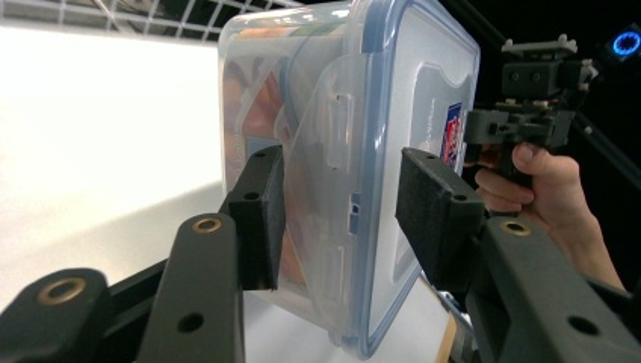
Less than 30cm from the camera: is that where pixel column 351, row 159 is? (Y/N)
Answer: Y
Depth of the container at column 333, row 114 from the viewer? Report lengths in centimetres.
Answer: 12.5
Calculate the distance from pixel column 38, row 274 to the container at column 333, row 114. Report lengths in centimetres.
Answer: 28.6
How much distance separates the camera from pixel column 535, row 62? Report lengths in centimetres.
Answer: 28.4
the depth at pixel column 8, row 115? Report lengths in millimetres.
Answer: 332
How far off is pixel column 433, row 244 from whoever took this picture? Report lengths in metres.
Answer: 0.088
